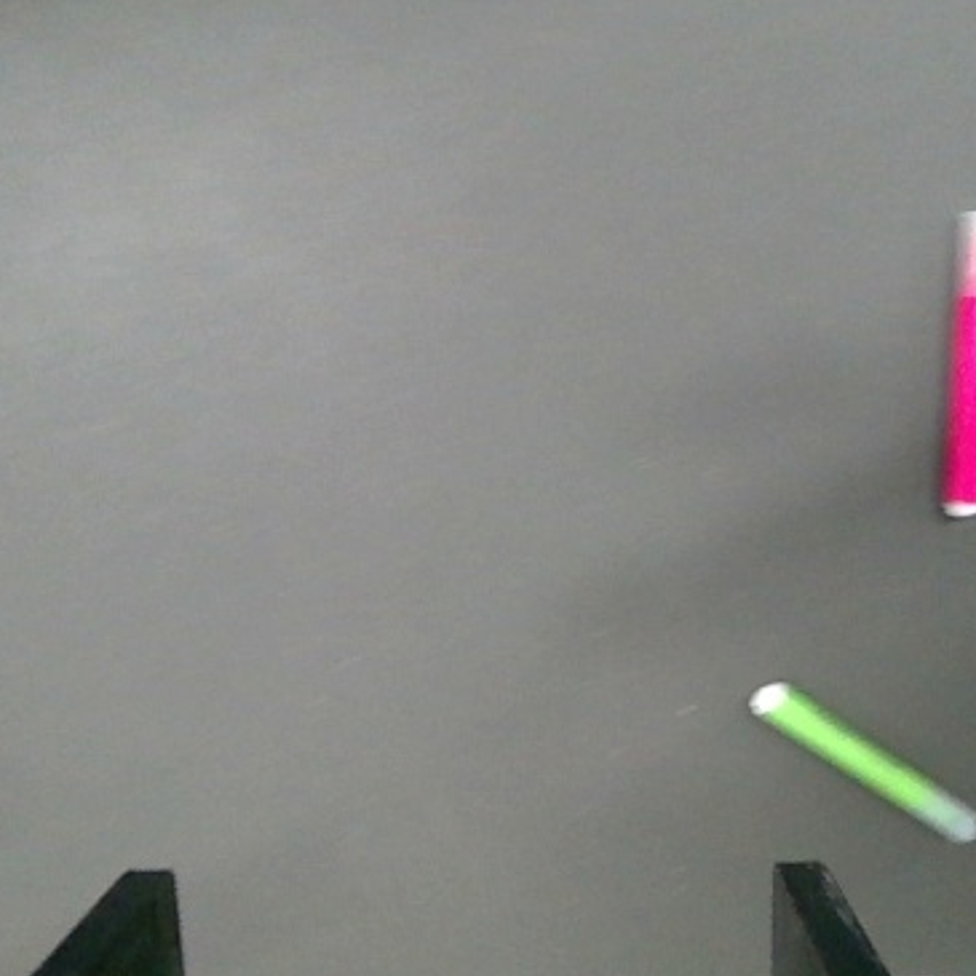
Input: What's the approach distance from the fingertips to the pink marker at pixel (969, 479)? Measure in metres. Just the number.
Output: 0.302
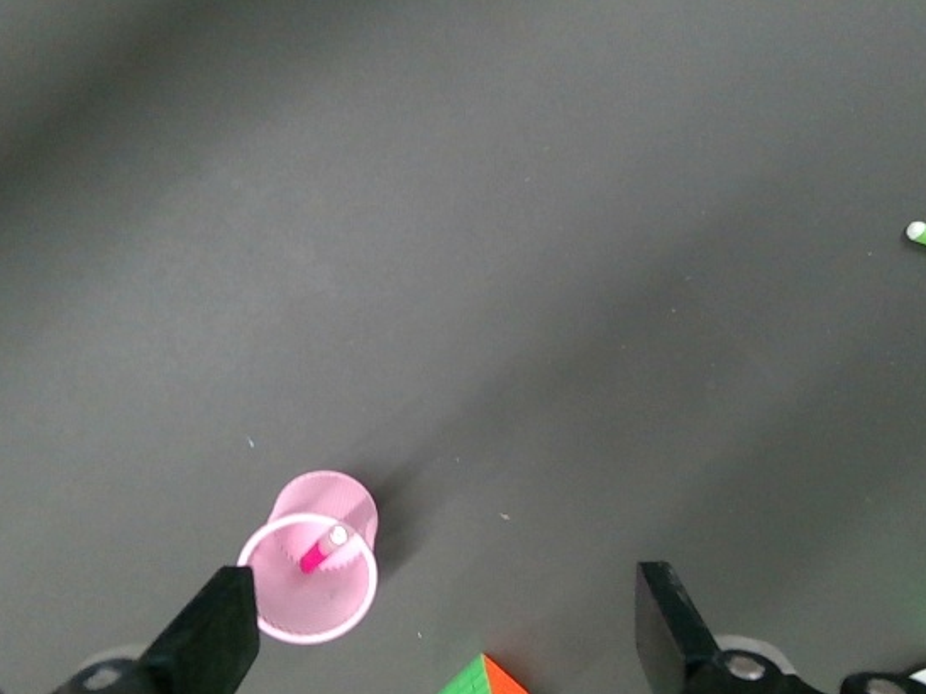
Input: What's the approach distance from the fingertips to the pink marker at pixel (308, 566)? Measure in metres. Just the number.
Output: 0.334
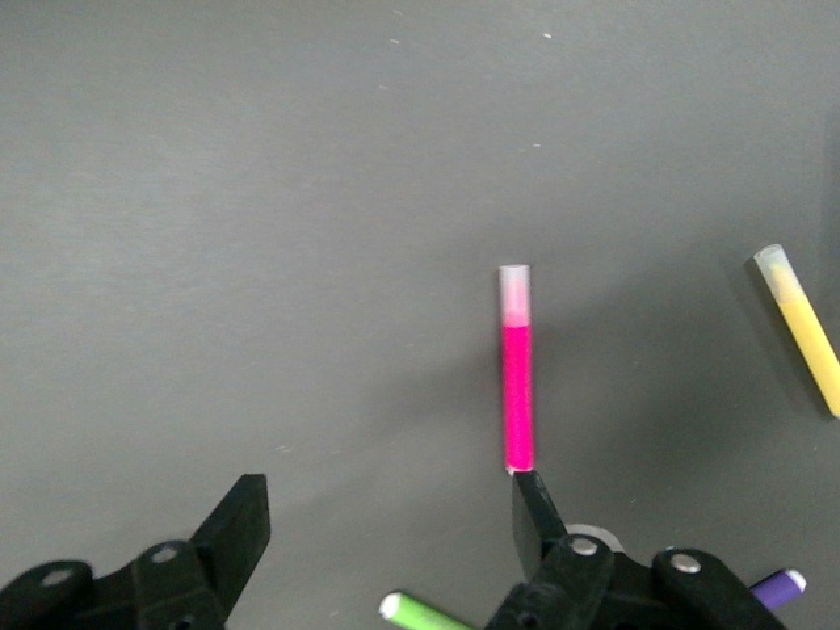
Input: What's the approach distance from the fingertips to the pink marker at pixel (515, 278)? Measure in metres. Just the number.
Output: 0.142
